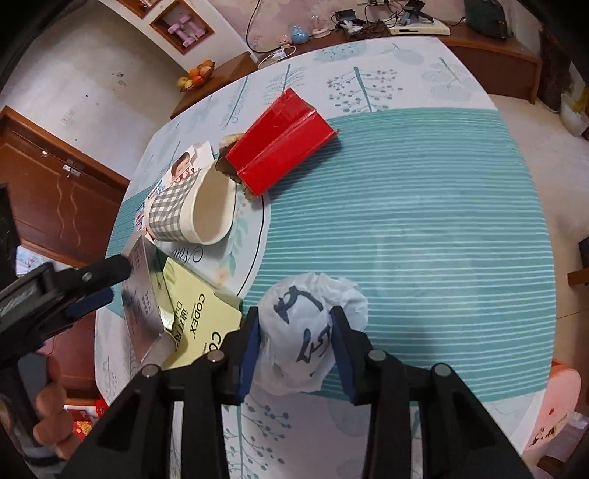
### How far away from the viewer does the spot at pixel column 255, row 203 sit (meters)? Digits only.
0.193

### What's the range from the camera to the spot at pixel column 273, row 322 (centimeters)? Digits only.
9.8

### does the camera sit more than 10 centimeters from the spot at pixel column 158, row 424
No.

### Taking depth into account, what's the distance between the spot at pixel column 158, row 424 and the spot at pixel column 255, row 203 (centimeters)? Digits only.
17.8

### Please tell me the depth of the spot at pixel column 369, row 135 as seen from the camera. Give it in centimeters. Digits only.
16.3

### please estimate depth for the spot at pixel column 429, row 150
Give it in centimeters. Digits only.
13.7

